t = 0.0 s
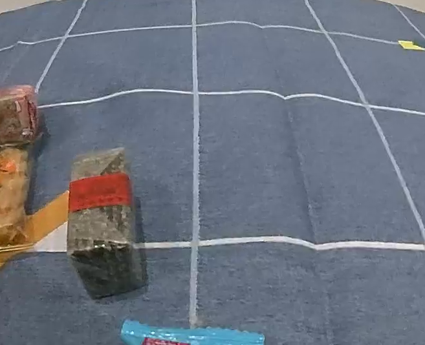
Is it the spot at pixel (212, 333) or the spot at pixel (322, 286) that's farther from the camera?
the spot at pixel (322, 286)

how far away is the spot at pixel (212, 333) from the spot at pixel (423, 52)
roughly 14.6 inches

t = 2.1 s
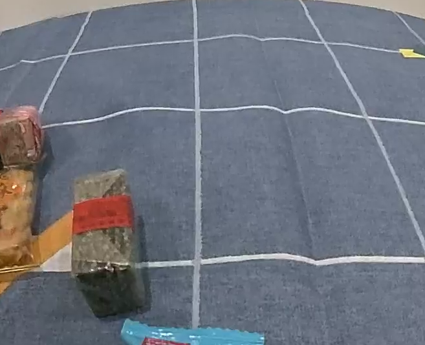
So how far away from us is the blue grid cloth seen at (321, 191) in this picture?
roughly 8.8 inches

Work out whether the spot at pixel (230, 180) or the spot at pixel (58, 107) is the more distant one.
the spot at pixel (58, 107)

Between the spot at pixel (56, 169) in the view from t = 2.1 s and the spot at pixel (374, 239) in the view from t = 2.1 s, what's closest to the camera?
the spot at pixel (374, 239) in the view from t = 2.1 s

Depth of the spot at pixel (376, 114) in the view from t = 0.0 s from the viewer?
roughly 10.6 inches

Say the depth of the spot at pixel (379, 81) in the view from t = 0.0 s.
roughly 11.9 inches

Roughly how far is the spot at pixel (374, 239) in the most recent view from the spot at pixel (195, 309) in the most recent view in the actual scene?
roughly 4.0 inches

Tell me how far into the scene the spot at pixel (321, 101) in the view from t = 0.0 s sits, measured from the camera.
roughly 10.9 inches

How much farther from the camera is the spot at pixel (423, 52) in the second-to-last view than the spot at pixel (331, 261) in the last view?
6.6 inches

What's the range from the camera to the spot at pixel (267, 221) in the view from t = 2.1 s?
roughly 8.1 inches

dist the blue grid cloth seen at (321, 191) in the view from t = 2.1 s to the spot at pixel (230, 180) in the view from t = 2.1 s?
roughly 2.1 inches

